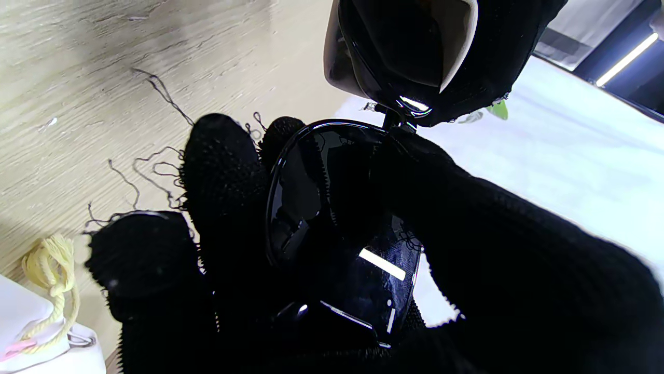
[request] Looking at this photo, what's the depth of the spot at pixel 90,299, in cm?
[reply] 26.9cm
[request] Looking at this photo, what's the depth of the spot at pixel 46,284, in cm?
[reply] 19.8cm
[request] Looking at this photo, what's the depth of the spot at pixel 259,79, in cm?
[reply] 33.9cm
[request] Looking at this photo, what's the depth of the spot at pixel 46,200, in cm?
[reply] 19.4cm
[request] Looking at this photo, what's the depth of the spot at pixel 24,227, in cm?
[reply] 19.0cm
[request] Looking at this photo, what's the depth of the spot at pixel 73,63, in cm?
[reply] 16.9cm
